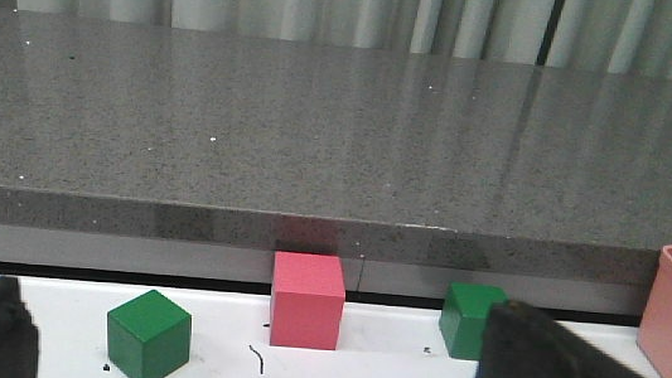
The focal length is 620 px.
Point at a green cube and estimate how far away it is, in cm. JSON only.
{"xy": [149, 326], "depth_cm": 47.8}
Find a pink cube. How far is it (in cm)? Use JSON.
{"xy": [309, 294], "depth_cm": 51.5}
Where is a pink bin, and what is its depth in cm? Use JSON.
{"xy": [656, 333], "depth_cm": 55.7}
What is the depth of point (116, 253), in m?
0.592
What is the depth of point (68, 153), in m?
0.623
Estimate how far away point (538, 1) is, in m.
1.089
